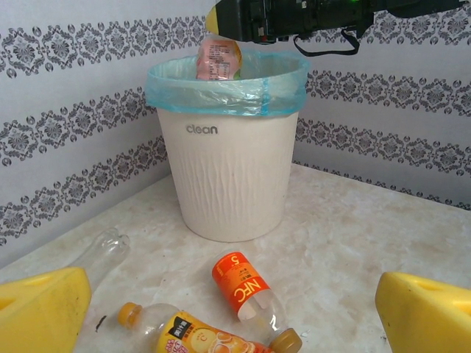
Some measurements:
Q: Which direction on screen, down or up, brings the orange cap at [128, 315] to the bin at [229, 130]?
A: Up
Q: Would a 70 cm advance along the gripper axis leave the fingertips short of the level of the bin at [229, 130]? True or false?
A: False
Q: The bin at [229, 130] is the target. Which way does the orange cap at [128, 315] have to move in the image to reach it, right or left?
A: Right
